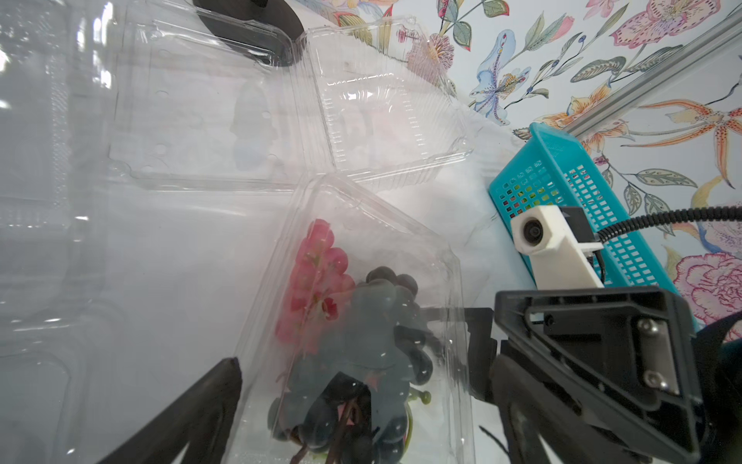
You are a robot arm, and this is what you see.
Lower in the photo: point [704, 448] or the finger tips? point [704, 448]
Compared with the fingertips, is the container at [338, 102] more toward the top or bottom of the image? top
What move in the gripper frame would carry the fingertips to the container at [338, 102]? left: 0.035 meters / up: 0.071 meters / forward: 0.276 meters
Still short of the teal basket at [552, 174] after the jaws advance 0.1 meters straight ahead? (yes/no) yes
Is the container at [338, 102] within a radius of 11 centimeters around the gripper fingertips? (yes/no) no
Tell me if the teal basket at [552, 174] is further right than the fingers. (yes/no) yes
